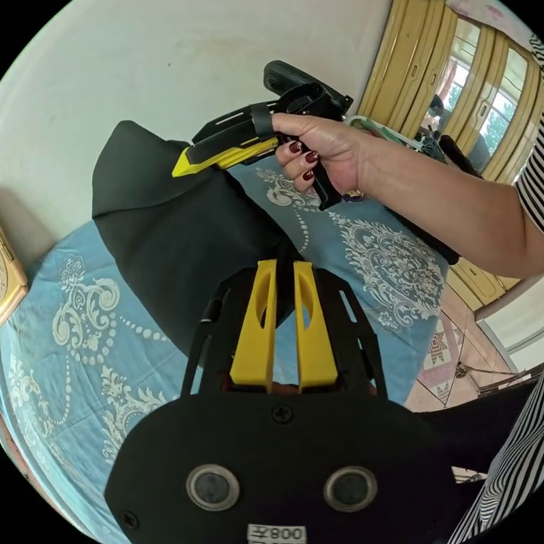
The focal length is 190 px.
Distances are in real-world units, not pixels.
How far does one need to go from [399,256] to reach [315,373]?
720 mm

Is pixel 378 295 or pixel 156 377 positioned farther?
pixel 378 295

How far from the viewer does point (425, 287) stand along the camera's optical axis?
1.811 feet

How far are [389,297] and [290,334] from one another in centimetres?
33.4

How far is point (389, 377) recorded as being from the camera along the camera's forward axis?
0.39 m

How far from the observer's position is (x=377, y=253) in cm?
60.8

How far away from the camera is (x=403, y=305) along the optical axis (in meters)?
0.51

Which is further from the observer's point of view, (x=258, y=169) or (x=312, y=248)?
(x=258, y=169)

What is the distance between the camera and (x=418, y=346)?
438 millimetres

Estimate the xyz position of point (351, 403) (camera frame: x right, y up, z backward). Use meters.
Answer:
(0.024, -0.041, -0.048)

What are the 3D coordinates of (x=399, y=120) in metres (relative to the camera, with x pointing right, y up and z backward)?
(0.947, 1.152, -0.967)

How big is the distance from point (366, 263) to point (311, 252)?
188 millimetres

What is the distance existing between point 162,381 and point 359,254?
0.67 metres

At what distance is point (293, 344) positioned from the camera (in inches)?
16.91

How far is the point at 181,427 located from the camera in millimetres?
43

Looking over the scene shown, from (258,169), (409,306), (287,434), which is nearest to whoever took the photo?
(287,434)

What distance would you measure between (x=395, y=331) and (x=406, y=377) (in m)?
0.14

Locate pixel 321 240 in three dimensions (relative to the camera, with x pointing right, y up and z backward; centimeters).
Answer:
(16.0, 10.3, -60.9)

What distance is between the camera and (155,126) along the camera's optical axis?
0.53m

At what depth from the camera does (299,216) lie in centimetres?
66.0

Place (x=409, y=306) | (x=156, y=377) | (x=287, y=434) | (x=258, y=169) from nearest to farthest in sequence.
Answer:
(x=287, y=434)
(x=156, y=377)
(x=409, y=306)
(x=258, y=169)

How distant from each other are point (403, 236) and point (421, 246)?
97mm

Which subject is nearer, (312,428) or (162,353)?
(312,428)
